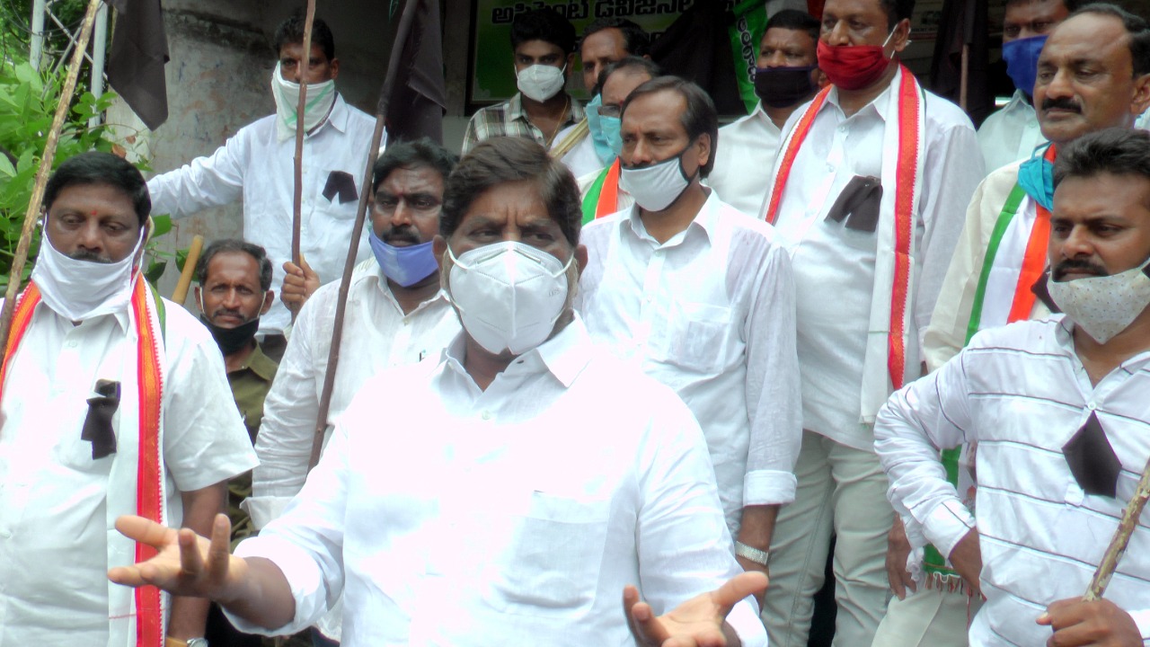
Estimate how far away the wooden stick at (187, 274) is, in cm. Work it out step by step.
Opposite edges: (201, 235), (177, 303)
Real size ≈ 30.9 cm
Apparent size = sqrt((201 - 177)^2 + (303 - 235)^2) = 72 px
Focal length ≈ 1240 px
Distance = focal length * real size / apparent size = 1240 * 30.9 / 72 = 532.2 cm
